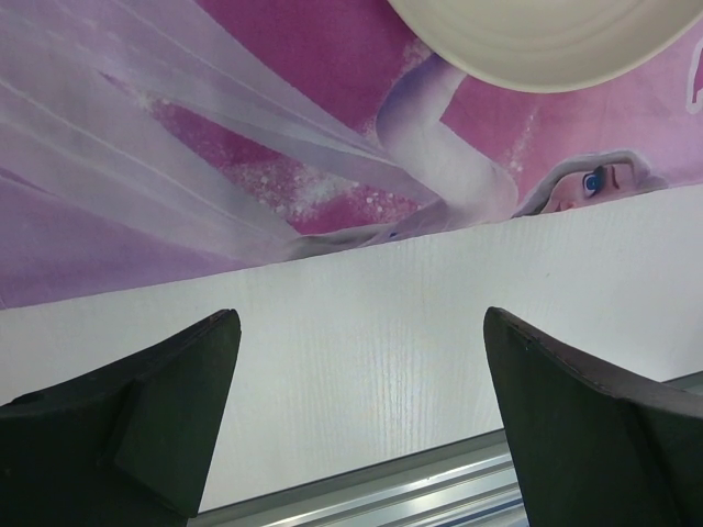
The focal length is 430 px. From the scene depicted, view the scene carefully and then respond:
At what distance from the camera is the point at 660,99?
0.22 meters

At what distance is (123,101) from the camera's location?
0.15m

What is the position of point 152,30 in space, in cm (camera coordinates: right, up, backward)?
(-7.1, 8.1, -14.6)

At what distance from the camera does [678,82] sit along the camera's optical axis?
219mm

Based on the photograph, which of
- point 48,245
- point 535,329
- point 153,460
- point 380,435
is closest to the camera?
point 153,460

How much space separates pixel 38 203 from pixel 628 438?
193 mm

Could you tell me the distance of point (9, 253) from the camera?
164 mm

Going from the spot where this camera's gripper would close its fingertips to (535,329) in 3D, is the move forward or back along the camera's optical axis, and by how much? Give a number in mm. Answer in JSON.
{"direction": "back", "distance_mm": 31}

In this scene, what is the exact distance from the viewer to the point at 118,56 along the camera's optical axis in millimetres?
147

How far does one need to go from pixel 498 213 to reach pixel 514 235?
24mm

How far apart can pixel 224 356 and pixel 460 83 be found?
14.7 cm

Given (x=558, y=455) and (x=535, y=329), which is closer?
(x=558, y=455)

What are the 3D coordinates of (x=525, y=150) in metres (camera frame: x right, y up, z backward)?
(0.082, 0.055, -0.208)

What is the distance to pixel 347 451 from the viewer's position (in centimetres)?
27.5

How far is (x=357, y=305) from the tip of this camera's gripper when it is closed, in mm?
76

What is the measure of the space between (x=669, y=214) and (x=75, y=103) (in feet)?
1.04

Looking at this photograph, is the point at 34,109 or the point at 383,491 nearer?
the point at 34,109

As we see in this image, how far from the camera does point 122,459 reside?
78mm

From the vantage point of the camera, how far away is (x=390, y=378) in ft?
0.84

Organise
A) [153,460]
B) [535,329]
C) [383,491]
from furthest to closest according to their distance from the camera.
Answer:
1. [383,491]
2. [535,329]
3. [153,460]

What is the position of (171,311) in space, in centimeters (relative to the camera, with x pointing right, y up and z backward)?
(-8.5, -2.2, -19.6)

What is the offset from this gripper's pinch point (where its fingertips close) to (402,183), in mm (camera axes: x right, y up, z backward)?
(20, 56, -49)

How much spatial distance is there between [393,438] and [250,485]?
94 millimetres

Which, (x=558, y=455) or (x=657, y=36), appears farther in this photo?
(x=657, y=36)

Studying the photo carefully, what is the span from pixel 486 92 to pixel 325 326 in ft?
0.45

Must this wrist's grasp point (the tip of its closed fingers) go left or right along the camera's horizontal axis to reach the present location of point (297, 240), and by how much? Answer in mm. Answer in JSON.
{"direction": "left", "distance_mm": 28}

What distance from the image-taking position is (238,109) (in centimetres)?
16.5
